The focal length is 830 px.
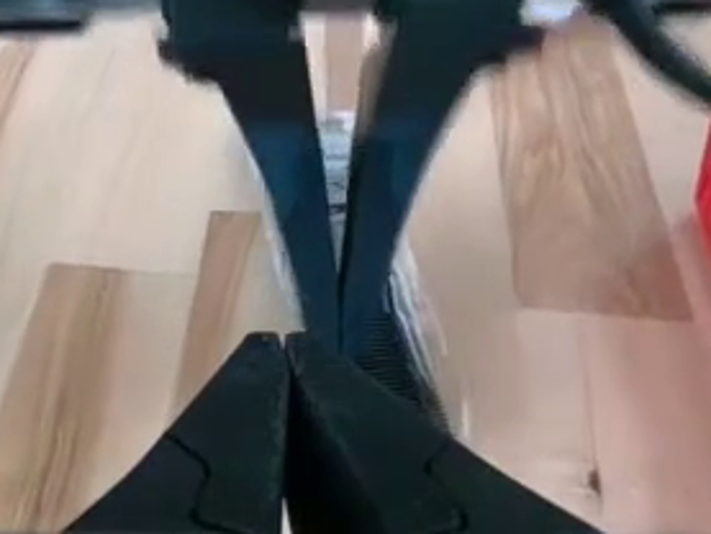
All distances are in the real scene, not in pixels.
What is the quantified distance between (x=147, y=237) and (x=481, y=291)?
0.315 ft

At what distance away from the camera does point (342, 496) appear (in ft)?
0.25

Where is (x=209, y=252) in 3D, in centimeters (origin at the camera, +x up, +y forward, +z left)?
(0.4, 23.8, 4.3)

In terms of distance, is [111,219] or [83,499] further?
[111,219]

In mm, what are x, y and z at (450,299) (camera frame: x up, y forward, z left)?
(-9, 237, -25)

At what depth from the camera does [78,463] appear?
0.629 ft

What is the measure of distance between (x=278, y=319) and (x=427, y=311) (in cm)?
4.0

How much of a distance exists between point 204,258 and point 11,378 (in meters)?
0.06

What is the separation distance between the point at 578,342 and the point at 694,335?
0.101ft

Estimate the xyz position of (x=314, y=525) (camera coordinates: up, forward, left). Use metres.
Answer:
(-0.026, 0.085, 0.004)

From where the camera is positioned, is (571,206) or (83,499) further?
(571,206)

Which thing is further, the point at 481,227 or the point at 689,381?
the point at 481,227

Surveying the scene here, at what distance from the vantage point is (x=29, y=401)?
200 millimetres

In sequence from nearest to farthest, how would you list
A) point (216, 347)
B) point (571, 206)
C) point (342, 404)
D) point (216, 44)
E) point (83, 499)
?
point (342, 404) → point (216, 44) → point (83, 499) → point (216, 347) → point (571, 206)

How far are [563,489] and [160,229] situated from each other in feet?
0.41

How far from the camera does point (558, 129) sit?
0.29 meters

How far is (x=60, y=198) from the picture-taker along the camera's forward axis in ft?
0.81

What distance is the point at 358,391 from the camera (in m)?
0.09

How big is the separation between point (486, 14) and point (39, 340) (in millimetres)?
137

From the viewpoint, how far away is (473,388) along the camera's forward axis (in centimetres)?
21.9

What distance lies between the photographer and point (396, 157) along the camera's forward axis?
0.17 meters

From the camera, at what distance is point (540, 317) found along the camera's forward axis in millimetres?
237

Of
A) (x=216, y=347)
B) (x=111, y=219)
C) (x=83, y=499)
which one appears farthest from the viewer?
(x=111, y=219)
